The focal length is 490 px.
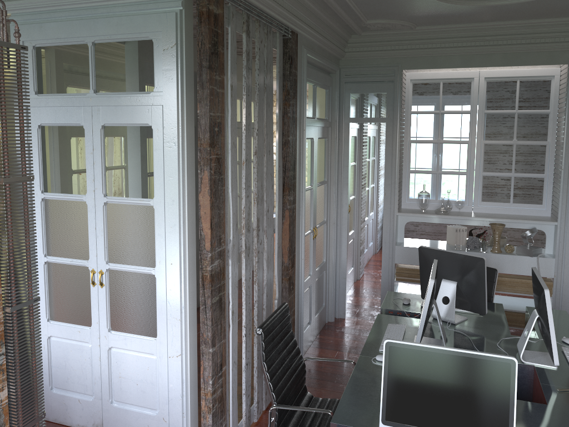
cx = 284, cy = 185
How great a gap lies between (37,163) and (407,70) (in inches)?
147

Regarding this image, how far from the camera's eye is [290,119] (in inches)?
147

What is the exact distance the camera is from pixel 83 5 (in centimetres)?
300

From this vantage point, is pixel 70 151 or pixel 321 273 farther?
pixel 321 273

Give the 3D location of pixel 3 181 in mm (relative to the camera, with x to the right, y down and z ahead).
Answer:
(-828, -13, 1451)

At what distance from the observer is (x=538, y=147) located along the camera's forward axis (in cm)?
493

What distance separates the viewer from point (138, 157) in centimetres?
301

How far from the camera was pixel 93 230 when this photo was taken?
315 centimetres

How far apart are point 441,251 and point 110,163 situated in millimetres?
2297

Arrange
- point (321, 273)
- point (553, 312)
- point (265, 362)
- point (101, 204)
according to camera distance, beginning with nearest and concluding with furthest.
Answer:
point (265, 362)
point (101, 204)
point (553, 312)
point (321, 273)

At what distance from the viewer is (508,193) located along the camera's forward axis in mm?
5061

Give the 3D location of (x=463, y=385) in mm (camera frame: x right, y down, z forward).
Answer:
(669, 747, 1843)

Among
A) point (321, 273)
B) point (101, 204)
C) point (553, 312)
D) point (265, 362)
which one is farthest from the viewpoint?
point (321, 273)

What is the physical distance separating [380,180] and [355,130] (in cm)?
217

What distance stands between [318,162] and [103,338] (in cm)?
247

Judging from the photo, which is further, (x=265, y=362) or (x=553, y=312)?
(x=553, y=312)

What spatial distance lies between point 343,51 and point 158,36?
2.49 metres

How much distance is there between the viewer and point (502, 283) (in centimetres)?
484

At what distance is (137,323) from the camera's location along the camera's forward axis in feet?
10.3

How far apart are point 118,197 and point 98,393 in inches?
52.6

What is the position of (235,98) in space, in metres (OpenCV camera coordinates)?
(-0.29, -0.51, 2.89)

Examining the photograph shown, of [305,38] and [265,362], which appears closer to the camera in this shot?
[265,362]

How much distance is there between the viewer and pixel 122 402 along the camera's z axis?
324 centimetres
